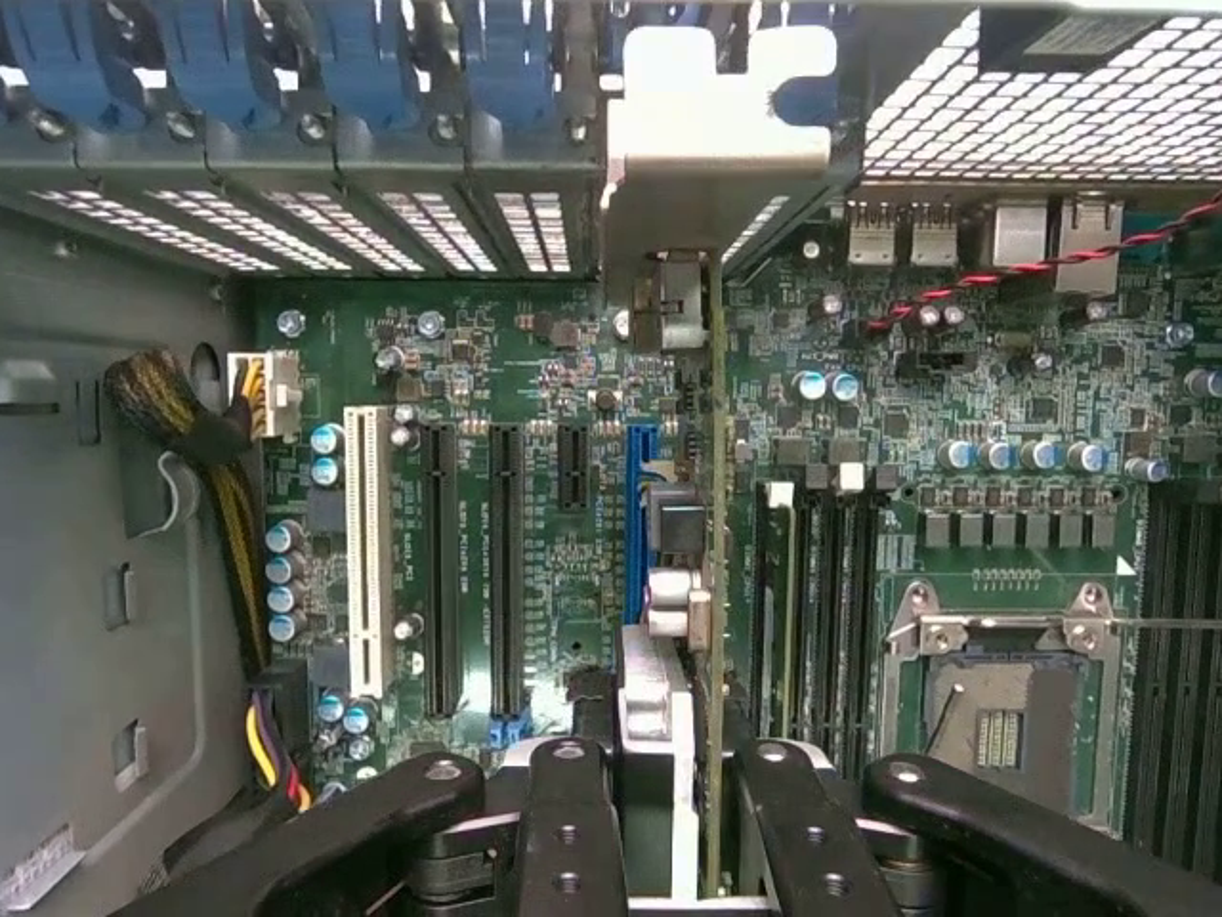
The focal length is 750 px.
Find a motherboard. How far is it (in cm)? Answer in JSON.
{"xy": [940, 476], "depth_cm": 23.2}
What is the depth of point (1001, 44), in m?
0.092
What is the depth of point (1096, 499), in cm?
23.3
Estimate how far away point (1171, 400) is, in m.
0.231
